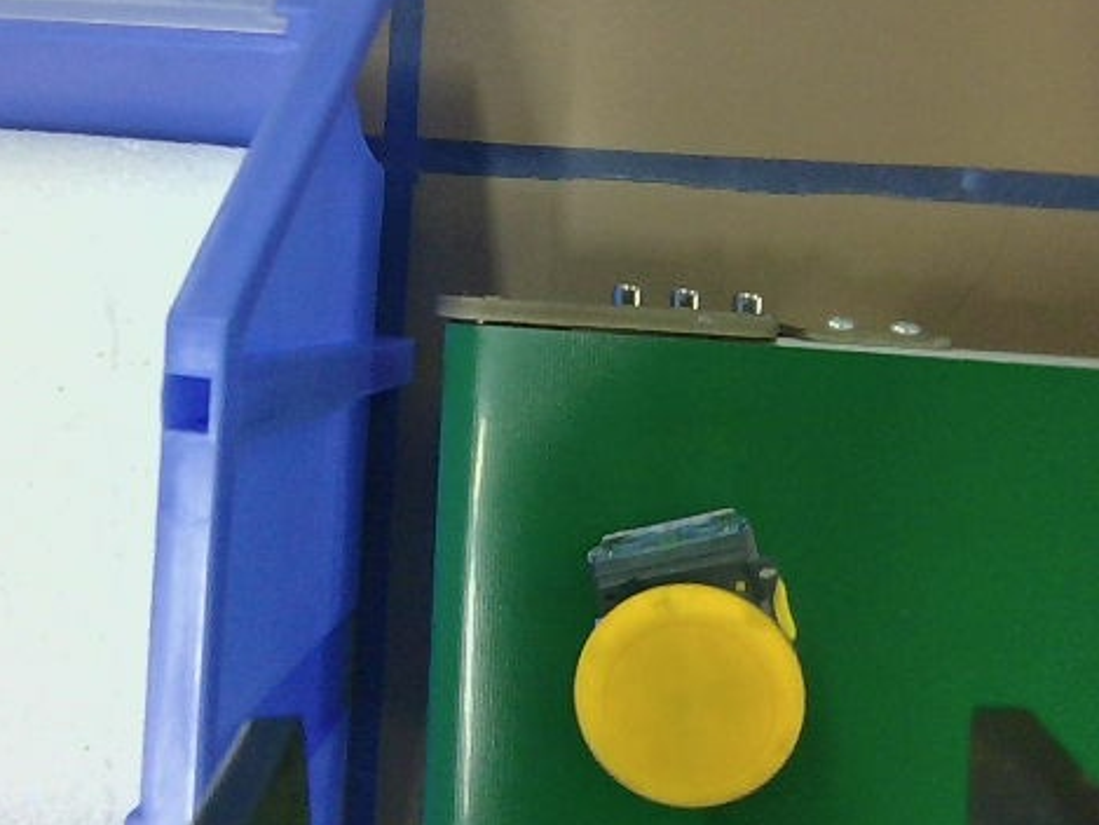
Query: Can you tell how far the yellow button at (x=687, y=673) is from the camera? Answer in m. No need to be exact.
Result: Estimated at 0.22 m.
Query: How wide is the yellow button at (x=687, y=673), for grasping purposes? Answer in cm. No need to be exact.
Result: Around 5 cm, I'd say.
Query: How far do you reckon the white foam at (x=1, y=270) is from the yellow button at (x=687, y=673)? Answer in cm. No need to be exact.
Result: The distance is about 23 cm.
